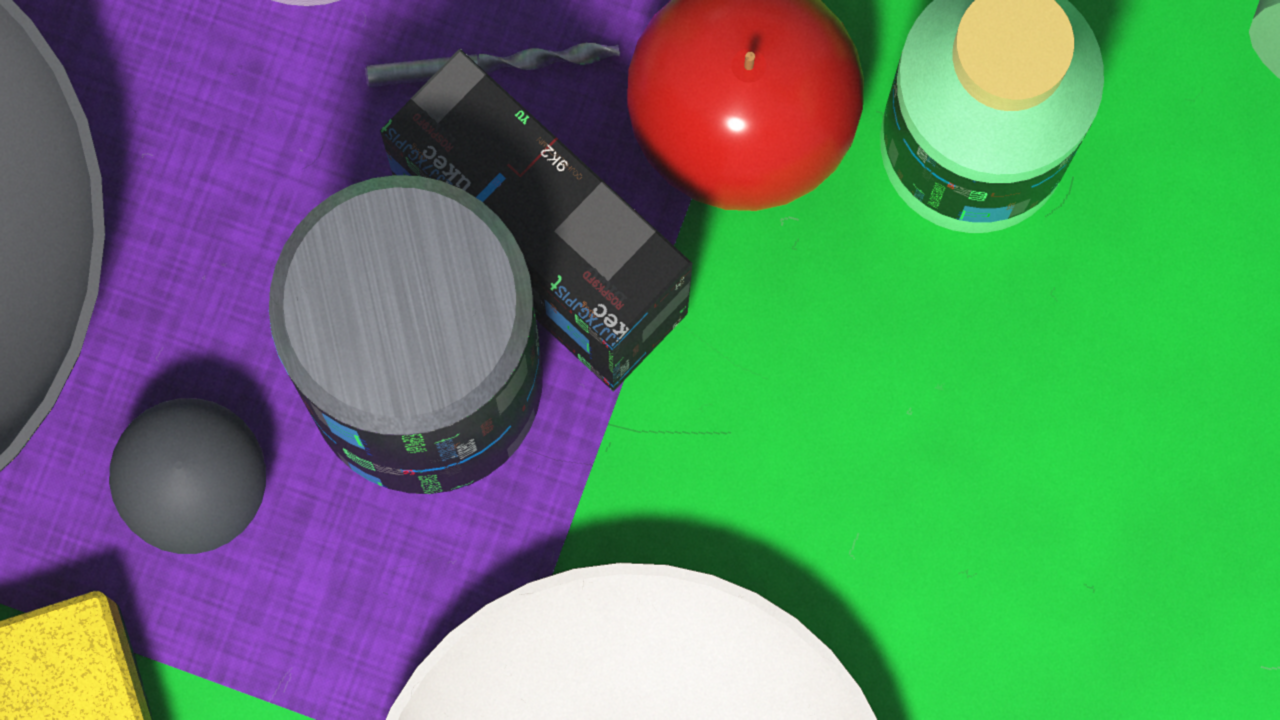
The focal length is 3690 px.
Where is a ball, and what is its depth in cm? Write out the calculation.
Position in the image: (187, 476)
Endpoints: (109, 476), (265, 476)
Size in the image = 265 - 109 = 156 px
True size ~ 4.2 cm
Depth = focal length * true size / size in the image = 3690 * 4.2 / 156 = 99.3 cm
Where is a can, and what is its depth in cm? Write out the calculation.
Position in the image: (409, 332)
Endpoints: (278, 353), (535, 317)
Size in the image = sqrt((535 - 278)**2 + (353 - 317)**2) = 260 px
True size ~ 6.5 cm
Depth = focal length * true size / size in the image = 3690 * 6.5 / 260 = 92.2 cm
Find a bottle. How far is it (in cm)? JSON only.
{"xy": [989, 109], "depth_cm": 95.7}
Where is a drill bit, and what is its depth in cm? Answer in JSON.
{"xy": [487, 63], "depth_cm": 105.0}
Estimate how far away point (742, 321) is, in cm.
104.5
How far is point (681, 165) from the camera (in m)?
1.006
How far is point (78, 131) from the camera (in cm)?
100.1
